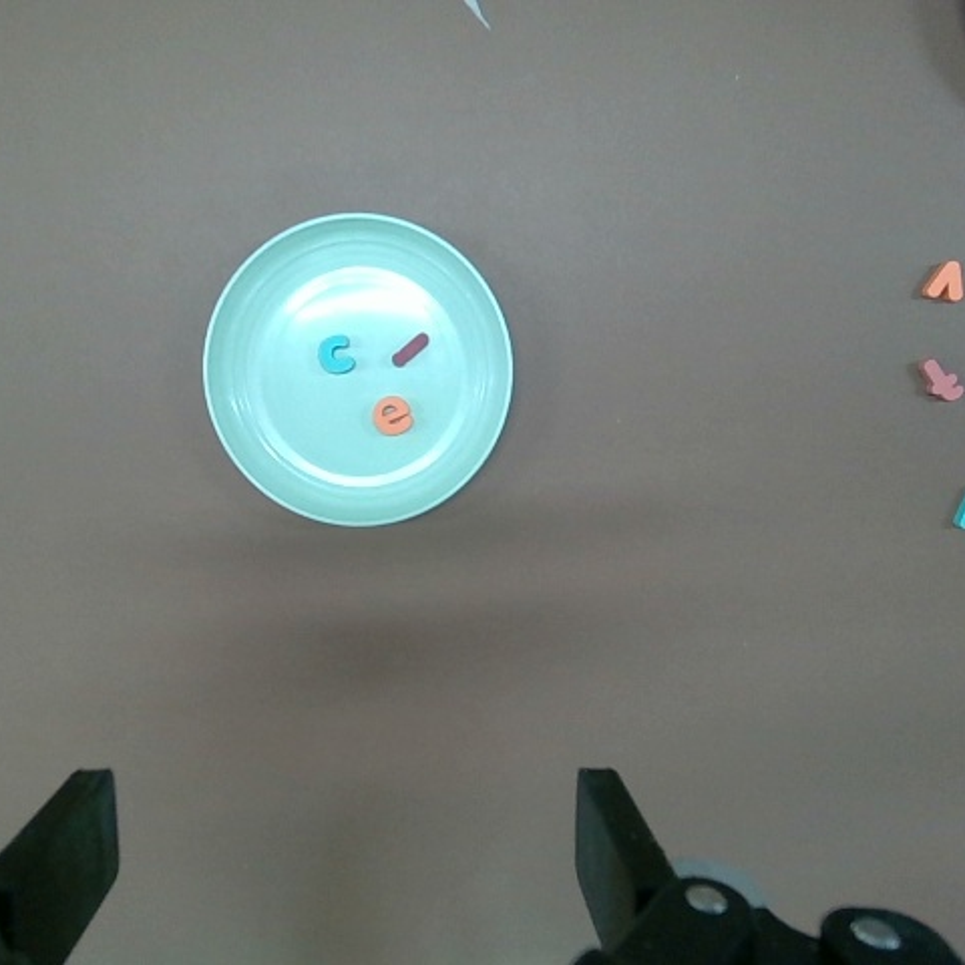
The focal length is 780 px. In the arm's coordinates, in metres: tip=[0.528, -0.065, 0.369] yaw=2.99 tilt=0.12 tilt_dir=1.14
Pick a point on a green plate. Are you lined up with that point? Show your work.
Green plate: pixel (372, 282)
Going straight down, the gripper lands at: (401, 471)
Gap right in the picture ≈ -0.016 m
Gap up in the picture ≈ 0.123 m
Picture right, in the arm's axes = (cos(yaw), sin(yaw)) = (cos(2.99), sin(2.99)) = (-0.989, 0.151)
Picture up, in the arm's axes = (-sin(yaw), cos(yaw)) = (-0.151, -0.989)
Move = gap right × picture right + gap up × picture up = -0.016 × (-0.989, 0.151) + 0.123 × (-0.151, -0.989) = (-0.003, -0.124) m
Goal = tip + move = (0.528, -0.065) + (-0.003, -0.124) = (0.525, -0.189) m
Length of the move = √((-0.003)² + (-0.124)²) = 0.124 m
Lined up (within 0.02 m)? 0.124 ≥ 0.02, so no
